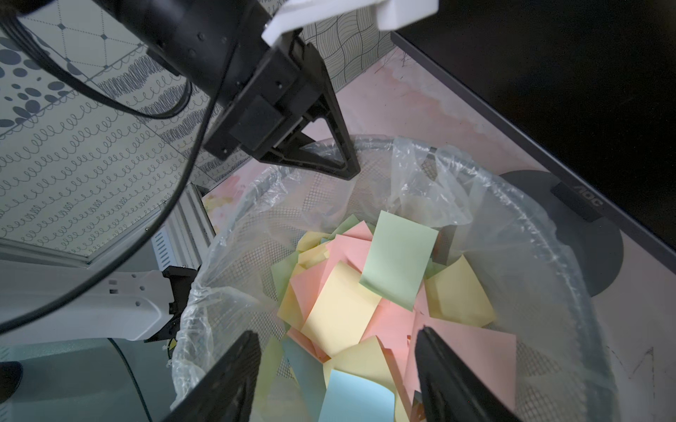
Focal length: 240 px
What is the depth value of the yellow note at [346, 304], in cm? approximately 23.9 centimetres
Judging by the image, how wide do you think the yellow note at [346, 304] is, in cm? approximately 5.6 centimetres
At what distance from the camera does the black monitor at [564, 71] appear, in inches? approximately 7.7 inches
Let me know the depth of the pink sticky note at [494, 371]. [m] approximately 0.170 metres
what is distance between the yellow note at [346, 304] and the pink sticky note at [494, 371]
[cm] approximately 12.5 centimetres
